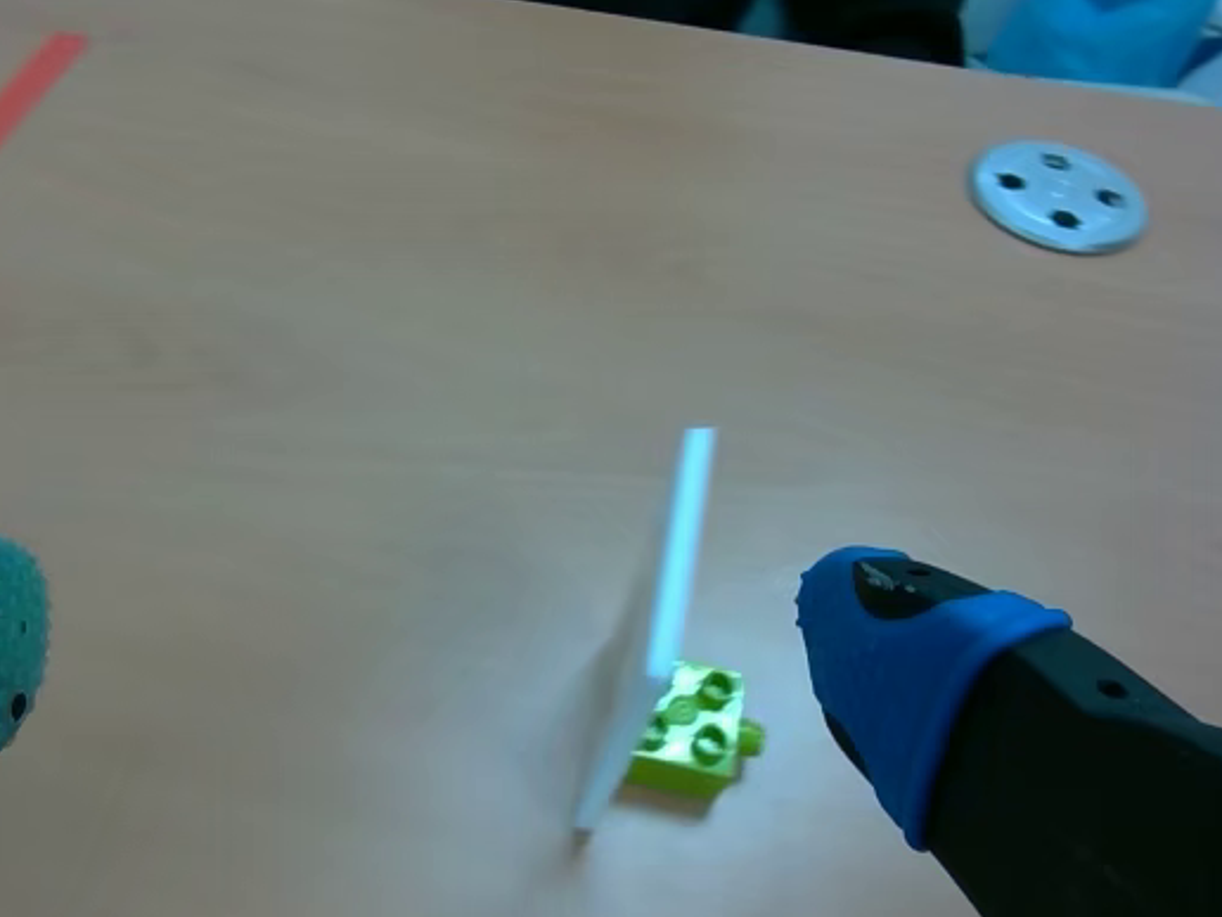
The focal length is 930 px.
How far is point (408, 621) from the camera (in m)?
0.29
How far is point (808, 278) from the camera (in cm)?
39.0
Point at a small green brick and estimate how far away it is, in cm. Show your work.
Pixel: (697, 740)
Endpoints: (676, 792), (733, 675)
Size in the image = √((733 - 676)² + (792 - 675)²) = 130 px
True size ≈ 3.7 cm
Distance from the camera = focal length · true size / size in the image = 930 · 3.7 / 130 = 26.5 cm
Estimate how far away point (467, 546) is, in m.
0.31
